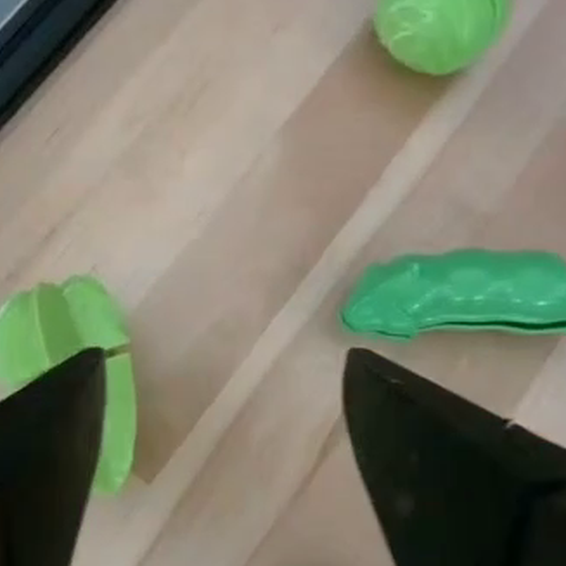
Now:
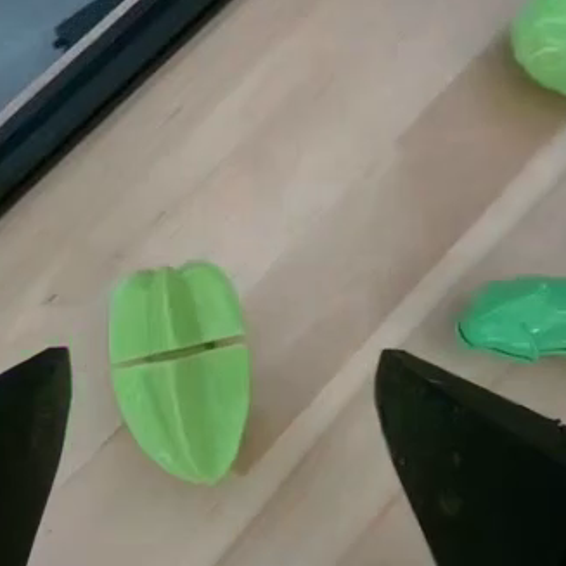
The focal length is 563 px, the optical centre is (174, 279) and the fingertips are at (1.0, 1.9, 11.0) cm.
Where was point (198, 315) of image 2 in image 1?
[78, 331]
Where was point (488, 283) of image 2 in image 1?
[369, 267]
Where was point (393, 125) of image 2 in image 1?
[273, 117]
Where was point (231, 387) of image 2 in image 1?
[118, 397]
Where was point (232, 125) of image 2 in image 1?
[114, 136]
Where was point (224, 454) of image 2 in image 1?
[118, 464]
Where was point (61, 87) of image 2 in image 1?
out of view
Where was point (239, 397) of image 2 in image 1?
[128, 408]
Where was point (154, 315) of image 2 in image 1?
[32, 336]
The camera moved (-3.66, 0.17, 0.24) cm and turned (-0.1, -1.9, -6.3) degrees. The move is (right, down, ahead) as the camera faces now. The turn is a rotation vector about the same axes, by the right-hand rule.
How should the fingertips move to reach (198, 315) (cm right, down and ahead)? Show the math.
In image 1: (78, 331)
Lens distortion: small
With the camera's turn undone = (78, 331) rotated by (0.1, 1.9, 6.3) degrees = (92, 320)
Shift in x = 92 - 198 = -106 px
Pixels from centre = 92 - 174 = -82 px
Depth = (focal length * move right - pixels from centre * move ahead) / shift = (563 * (-3.66) - (-82) * 0.24) / (-106) = (-2060.58 - (-19.68)) / (-106) = -2040.9 / (-106) = 19.3 cm
Right of the camera = (x - centre x) * depth / focal length = (198 - 174) * 19.3 / 563 = 0.8 cm
Down from the camera = (y - centre y) * depth / focal length = (315 - 279) * 19.3 / 563 = 1.2 cm
Offset = (right, down, depth) - fingertips = (0.8, 1.2, 19.3) - (1.0, 1.9, 11.0) = (-0.2, -0.7, 8.3) cm
Would closing now pinch that exact spot? no
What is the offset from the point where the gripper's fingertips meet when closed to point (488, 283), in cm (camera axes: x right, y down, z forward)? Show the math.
In image 1: (369, 267)
Lens distortion: small
With the camera's turn undone = (369, 267) rotated by (0.1, 1.9, 6.3) degrees = (390, 289)
Shift in x = 390 - 488 = -98 px
Pixels from centre = 390 - 174 = 216 px
Depth = (focal length * move right - pixels from centre * move ahead) / shift = (563 * (-3.66) - 216 * 0.24) / (-98) = (-2060.58 - 51.84) / (-98) = -2112.42 / (-98) = 21.6 cm
Right of the camera = (x - centre x) * depth / focal length = (488 - 174) * 21.6 / 563 = 12.0 cm
Down from the camera = (y - centre y) * depth / focal length = (283 - 279) * 21.6 / 563 = 0.2 cm
Offset = (right, down, depth) - fingertips = (12.0, 0.2, 21.6) - (1.0, 1.9, 11.0) = (11.0, -1.7, 10.6) cm
Would closing now pinch that exact spot? no
